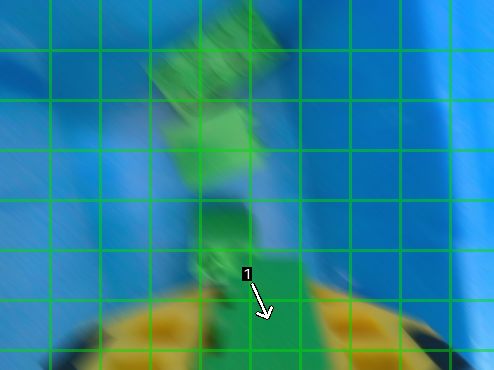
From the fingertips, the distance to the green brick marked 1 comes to 3.2 cm.
